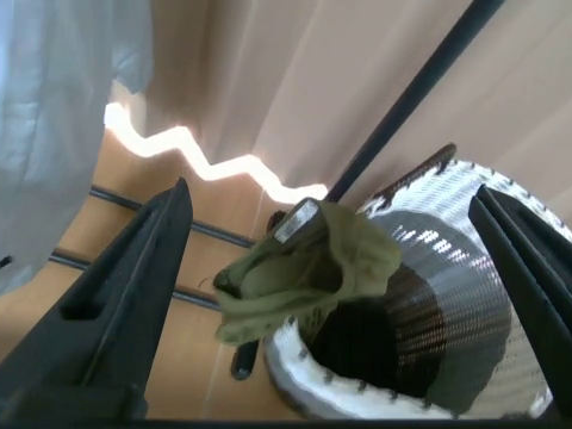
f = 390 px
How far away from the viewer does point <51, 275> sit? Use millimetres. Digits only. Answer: 678
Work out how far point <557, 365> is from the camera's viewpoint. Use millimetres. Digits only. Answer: 102
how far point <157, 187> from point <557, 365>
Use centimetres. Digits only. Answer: 78.2
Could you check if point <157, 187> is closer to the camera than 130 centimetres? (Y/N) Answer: Y
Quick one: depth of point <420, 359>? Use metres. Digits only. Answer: 0.822
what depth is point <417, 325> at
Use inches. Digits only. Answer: 33.1
